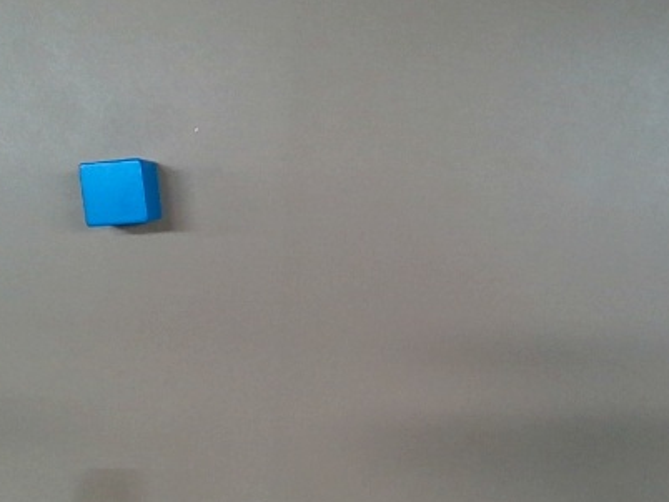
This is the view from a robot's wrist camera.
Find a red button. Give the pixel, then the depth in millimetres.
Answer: There isn't a red button in this view.
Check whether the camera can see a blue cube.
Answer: yes
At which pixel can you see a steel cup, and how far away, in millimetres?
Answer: This image doesn't seem to have a steel cup in it.
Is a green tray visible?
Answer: no
